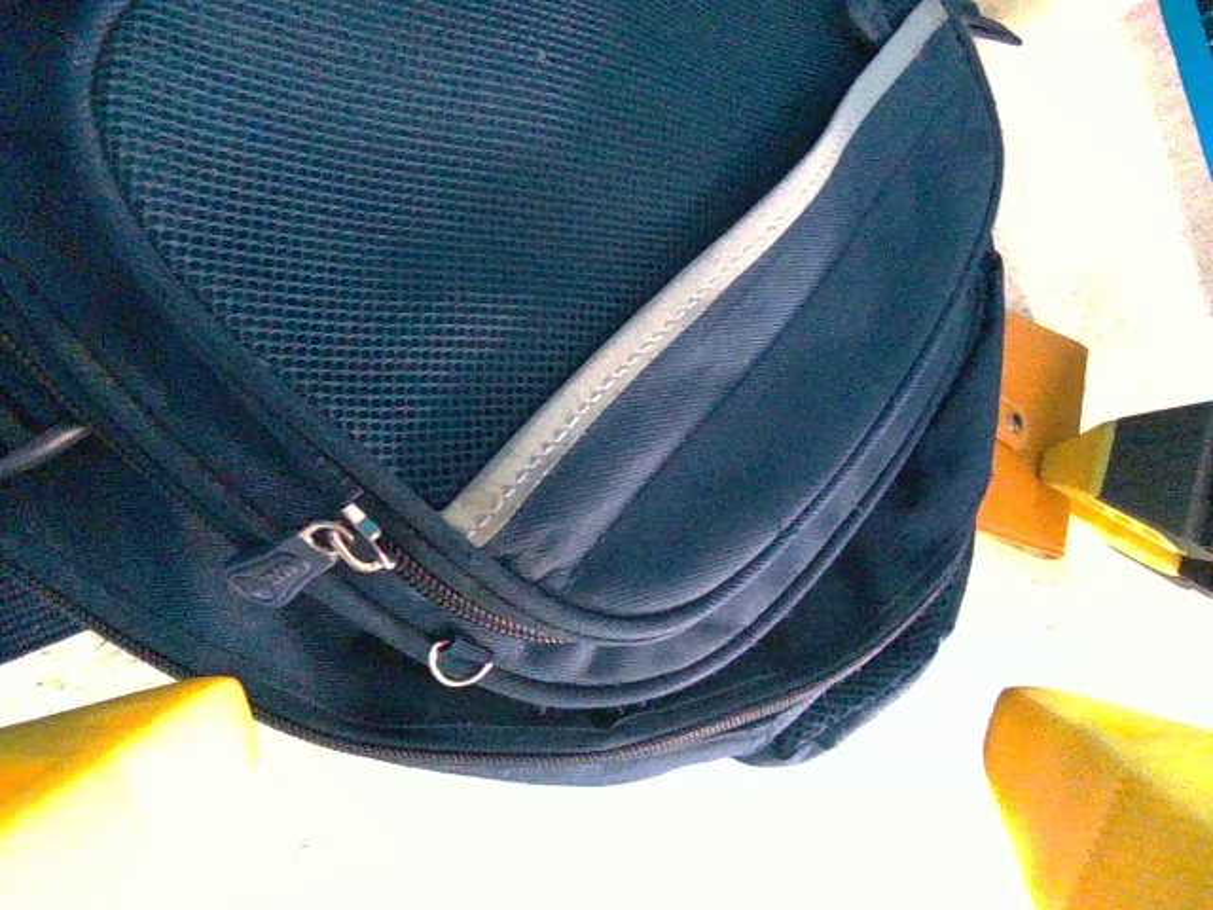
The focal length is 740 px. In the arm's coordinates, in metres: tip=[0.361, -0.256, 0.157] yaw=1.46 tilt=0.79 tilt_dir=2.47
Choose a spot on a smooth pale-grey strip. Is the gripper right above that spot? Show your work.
Smooth pale-grey strip: at (482, 510)
Spot straight below the gripper: (464, 668)
Offset right in the picture ≈ -0.006 m (as if seen from straight overhead; perspective puts the point's pixel right of the landing spot)
Offset up in the picture ≈ 0.029 m
Picture right, in the arm's axes = (cos(yaw), sin(yaw)) = (cos(1.46), sin(1.46)) = (0.111, 0.994)
Picture up, in the arm's axes = (-sin(yaw), cos(yaw)) = (-0.994, 0.111)
Move = offset right * picture right + offset up * picture up = -0.006 * (0.111, 0.994) + 0.029 * (-0.994, 0.111) = (-0.029, -0.003) m
Target = tip + move = (0.361, -0.256) + (-0.029, -0.003) = (0.332, -0.259) m
Distance to move = sqrt((-0.029)^2 + (-0.003)^2) = 0.029 m
Lined up (within 0.02 m)? 0.029 >= 0.02, so no
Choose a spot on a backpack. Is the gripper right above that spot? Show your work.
Backpack: at (499, 378)
Spot straight below the gripper: (464, 668)
Offset right in the picture ≈ -0.003 m
Offset up in the picture ≈ 0.054 m
Picture right, in the arm's axes = (cos(yaw), sin(yaw)) = (cos(1.46), sin(1.46)) = (0.111, 0.994)
Picture up, in the arm's axes = (-sin(yaw), cos(yaw)) = (-0.994, 0.111)
Move = offset right * picture right + offset up * picture up = -0.003 * (0.111, 0.994) + 0.054 * (-0.994, 0.111) = (-0.054, 0.003) m
Target = tip + move = (0.361, -0.256) + (-0.054, 0.003) = (0.307, -0.253) m
Distance to move = sqrt((-0.054)^2 + 0.003^2) = 0.054 m
Lined up (within 0.02 m)? 0.054 >= 0.02, so no
